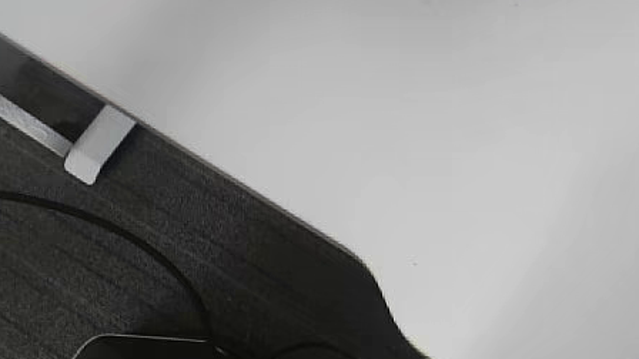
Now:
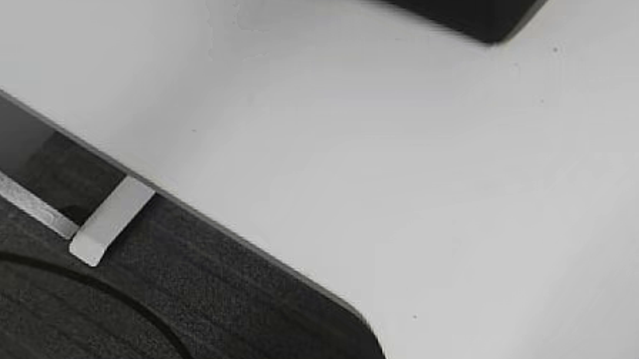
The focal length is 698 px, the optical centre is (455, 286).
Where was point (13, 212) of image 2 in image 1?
[5, 129]
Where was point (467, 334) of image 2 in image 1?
[462, 281]
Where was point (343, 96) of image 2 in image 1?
[338, 35]
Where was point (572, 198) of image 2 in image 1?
[568, 146]
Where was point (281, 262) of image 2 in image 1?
[281, 208]
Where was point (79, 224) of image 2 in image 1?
[72, 141]
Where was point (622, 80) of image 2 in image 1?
[622, 21]
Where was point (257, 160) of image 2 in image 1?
[254, 103]
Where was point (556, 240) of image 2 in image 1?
[551, 188]
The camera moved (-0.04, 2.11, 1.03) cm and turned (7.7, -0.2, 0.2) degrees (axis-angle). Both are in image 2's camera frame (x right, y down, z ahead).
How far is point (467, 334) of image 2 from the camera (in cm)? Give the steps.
Match in image 1: (462, 281)
Lens distortion: small
Corrected for the turn = (462, 281) rotated by (-7.7, 0.2, -0.2) degrees = (465, 375)
Parallax in y = 375 - 334 = 41 px
Pixels from centre = 375 - 286 = 89 px
Depth = (focal length × move down - pixels from centre × move ahead) / parallax = (698 × 2.11 - 89 × 1.03) / 41 = (1472.78 - 91.67) / 41 = 1381.11 / 41 = 33.7 cm
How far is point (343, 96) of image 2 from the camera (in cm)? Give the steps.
Match in image 1: (338, 35)
Lens distortion: small
Corrected for the turn = (338, 35) rotated by (-7.7, 0.2, -0.2) degrees = (344, 137)
Parallax in y = 137 - 96 = 41 px
Pixels from centre = 137 - 286 = -149 px
Depth = (focal length × move down - pixels from centre × move ahead) / parallax = (698 × 2.11 - (-149) × 1.03) / 41 = (1472.78 - (-153.47)) / 41 = 1626.25 / 41 = 39.7 cm
